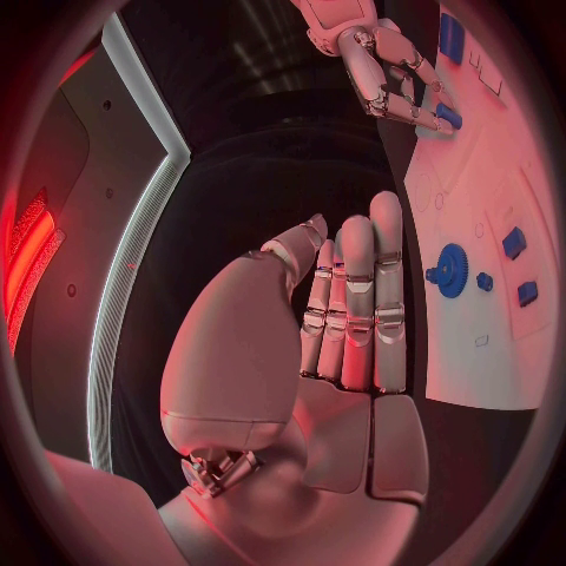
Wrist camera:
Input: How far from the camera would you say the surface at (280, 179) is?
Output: 74.2 centimetres.
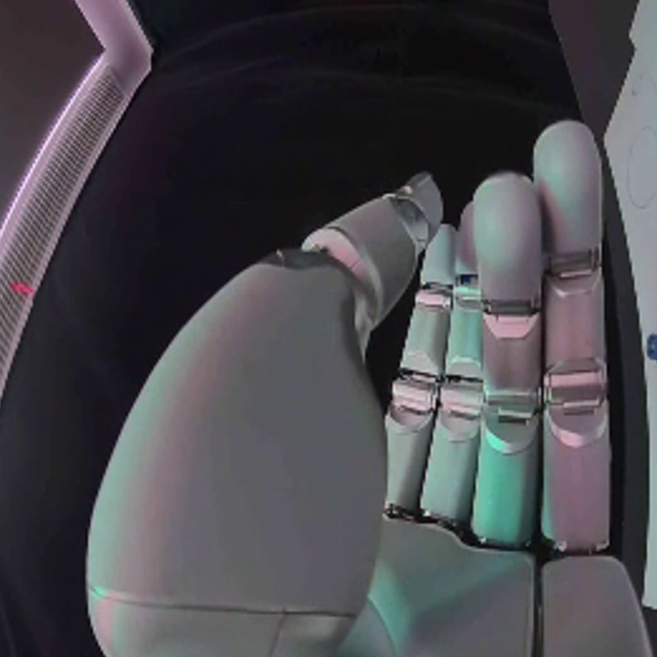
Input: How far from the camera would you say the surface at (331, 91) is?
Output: 79.1 centimetres.
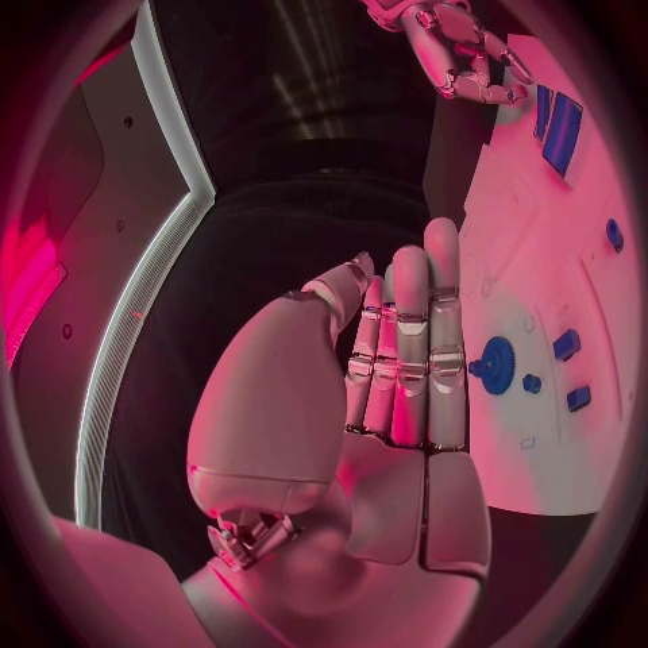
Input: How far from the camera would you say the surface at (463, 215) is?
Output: 27.5 centimetres.
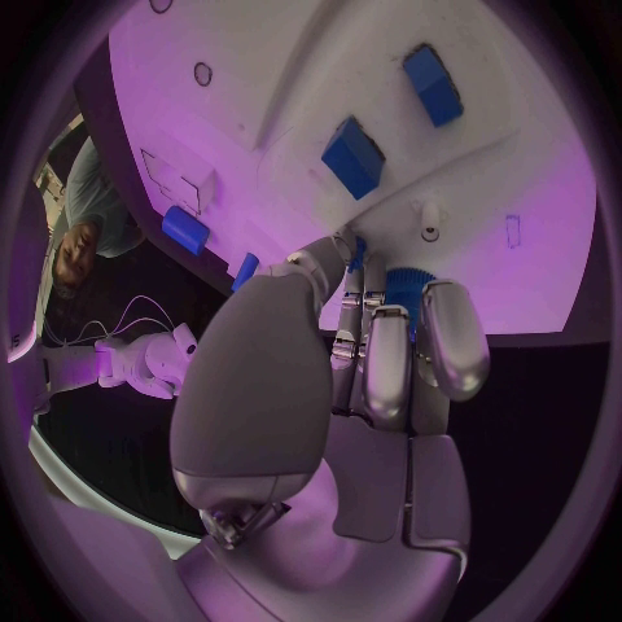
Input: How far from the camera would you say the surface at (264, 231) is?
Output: 15.5 centimetres.
